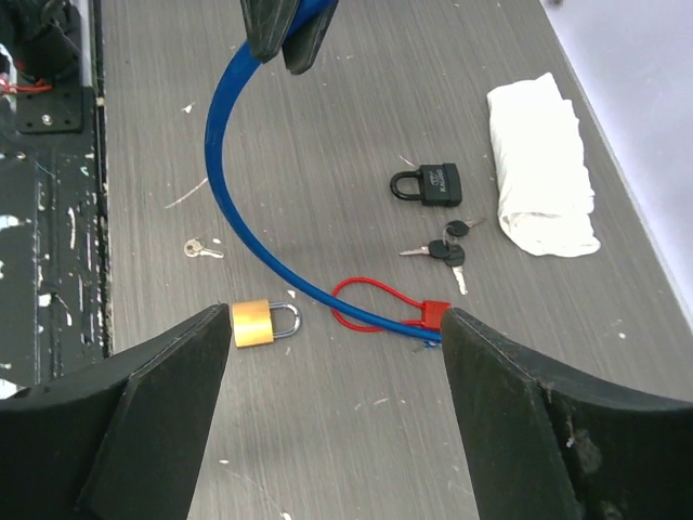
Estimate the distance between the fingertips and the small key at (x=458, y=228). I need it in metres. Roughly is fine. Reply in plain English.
From the end effector fingertips to the small key at (x=458, y=228) it is 0.42 metres.

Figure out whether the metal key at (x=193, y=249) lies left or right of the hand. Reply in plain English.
The metal key at (x=193, y=249) is positioned to the gripper's left.

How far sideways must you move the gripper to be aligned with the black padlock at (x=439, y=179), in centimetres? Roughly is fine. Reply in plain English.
With respect to the gripper tips, the lateral displacement of the black padlock at (x=439, y=179) is 13 centimetres right.

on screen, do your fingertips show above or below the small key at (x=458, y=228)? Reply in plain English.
In the camera image, the fingertips are below the small key at (x=458, y=228).

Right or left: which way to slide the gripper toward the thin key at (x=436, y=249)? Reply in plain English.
With the gripper as reference, the thin key at (x=436, y=249) sits to the right.

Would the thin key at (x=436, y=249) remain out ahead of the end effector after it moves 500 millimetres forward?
no

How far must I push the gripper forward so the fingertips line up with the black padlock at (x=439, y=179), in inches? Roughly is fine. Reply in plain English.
The fingertips would draw level with the black padlock at (x=439, y=179) after a forward move of 14 inches.

